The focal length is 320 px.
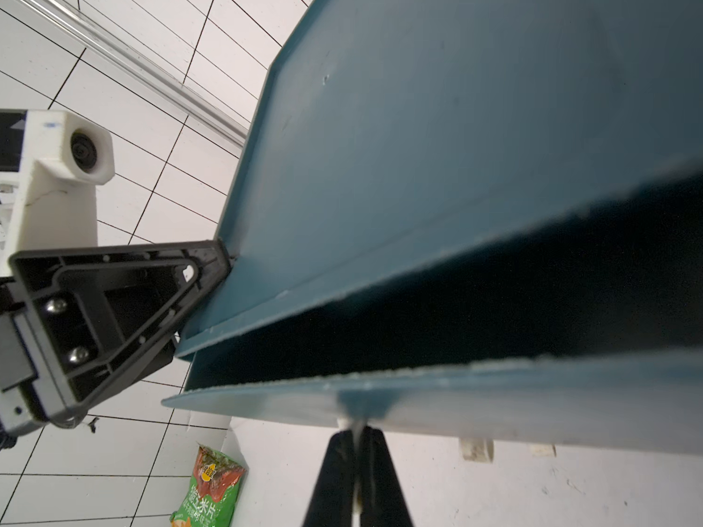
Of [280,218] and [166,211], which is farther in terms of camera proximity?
[166,211]

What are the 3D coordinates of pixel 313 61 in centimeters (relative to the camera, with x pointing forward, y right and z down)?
(16.6, -2.0, -9.8)

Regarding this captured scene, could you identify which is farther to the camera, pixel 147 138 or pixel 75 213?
pixel 147 138

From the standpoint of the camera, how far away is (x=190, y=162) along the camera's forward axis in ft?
2.11

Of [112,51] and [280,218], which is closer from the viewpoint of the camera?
[280,218]

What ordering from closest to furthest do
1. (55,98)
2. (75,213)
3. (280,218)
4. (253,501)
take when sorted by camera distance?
(280,218) < (75,213) < (253,501) < (55,98)

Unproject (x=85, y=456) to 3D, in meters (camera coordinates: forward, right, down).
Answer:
(0.509, -0.427, 0.290)

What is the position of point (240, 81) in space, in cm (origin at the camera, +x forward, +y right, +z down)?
(61.4, -21.1, -32.4)

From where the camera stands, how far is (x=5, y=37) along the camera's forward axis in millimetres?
506

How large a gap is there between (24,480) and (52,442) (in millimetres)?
51

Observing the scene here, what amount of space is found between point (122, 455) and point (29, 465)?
0.11m

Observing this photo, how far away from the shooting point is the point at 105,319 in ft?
0.48

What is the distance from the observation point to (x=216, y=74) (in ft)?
2.01

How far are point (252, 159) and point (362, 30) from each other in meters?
0.10

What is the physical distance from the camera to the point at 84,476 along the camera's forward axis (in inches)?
19.92

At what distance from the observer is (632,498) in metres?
0.17

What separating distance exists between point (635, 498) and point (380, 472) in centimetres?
19.7

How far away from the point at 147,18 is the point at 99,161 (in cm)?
54.7

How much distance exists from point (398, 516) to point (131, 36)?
0.77 meters

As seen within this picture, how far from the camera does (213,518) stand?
1.501 ft

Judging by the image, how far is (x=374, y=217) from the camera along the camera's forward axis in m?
0.07

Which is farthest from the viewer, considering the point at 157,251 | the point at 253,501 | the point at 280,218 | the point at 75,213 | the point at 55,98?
the point at 55,98

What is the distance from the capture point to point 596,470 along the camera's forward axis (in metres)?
0.19
